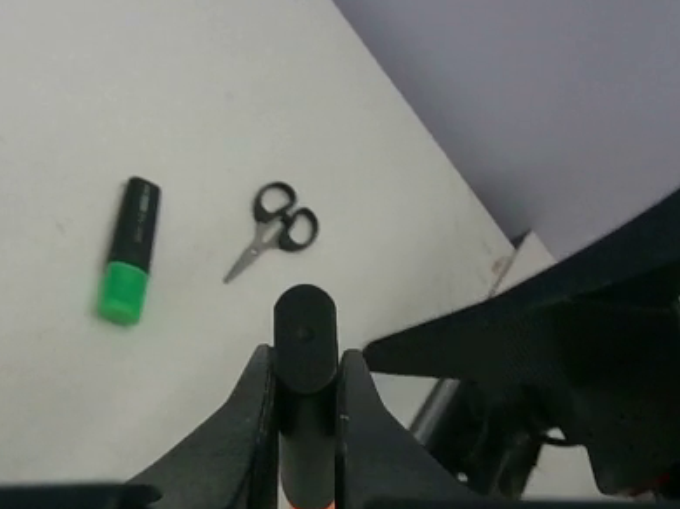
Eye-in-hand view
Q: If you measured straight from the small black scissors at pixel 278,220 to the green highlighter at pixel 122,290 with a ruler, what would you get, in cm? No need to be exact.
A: Estimated: 17 centimetres.
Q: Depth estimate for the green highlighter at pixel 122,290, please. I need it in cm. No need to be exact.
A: 40 centimetres from the camera.
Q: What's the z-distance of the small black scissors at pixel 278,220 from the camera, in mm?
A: Roughly 539 millimetres from the viewpoint.
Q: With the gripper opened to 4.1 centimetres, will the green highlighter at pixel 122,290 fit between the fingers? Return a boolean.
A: True
